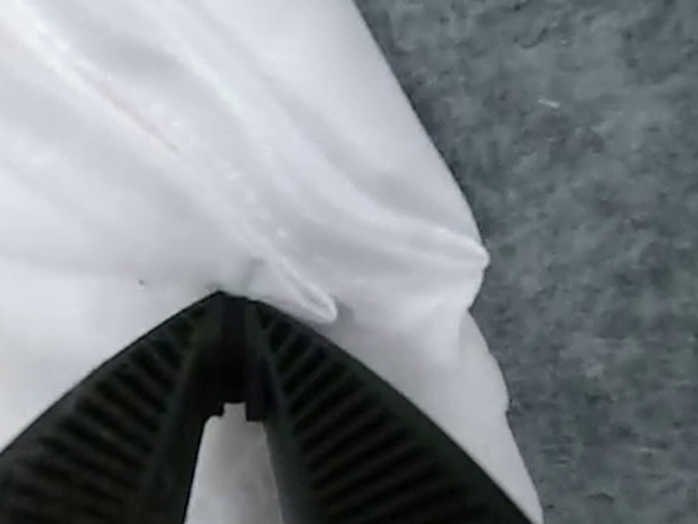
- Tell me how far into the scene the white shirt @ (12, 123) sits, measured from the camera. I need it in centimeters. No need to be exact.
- 10 cm.
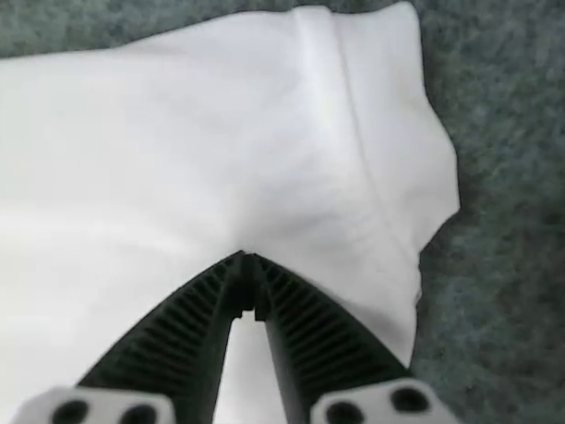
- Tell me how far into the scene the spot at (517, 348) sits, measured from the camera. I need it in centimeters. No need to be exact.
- 12 cm.
